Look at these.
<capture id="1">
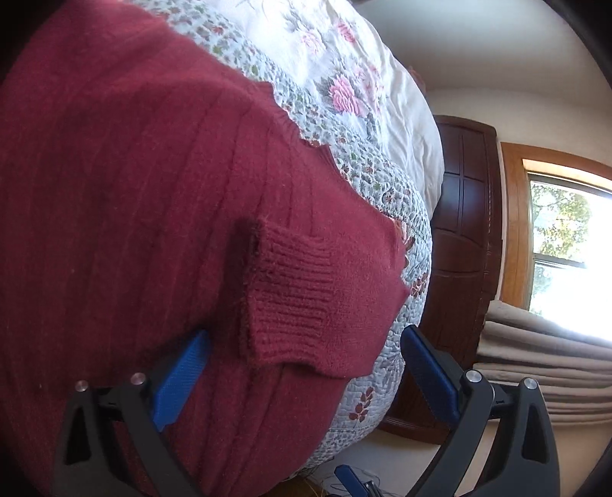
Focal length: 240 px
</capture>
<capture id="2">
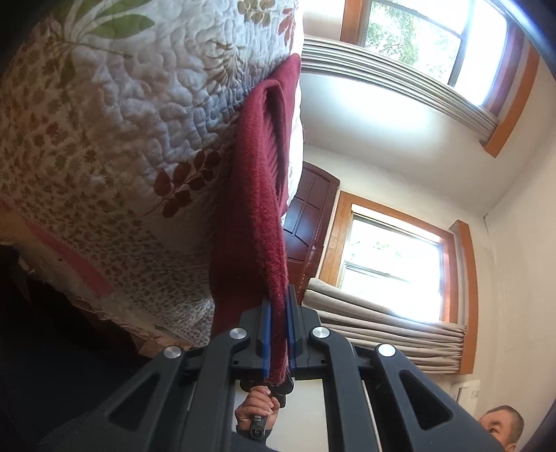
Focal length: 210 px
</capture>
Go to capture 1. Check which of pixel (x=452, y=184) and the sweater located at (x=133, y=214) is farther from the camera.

pixel (x=452, y=184)

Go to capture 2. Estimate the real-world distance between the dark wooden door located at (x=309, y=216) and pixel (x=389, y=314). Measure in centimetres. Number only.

96.3

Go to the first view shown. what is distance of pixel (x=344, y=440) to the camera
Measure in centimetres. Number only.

45.0

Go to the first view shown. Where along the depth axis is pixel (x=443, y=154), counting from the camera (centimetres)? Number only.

104.4

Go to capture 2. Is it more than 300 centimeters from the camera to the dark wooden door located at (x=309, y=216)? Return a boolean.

false

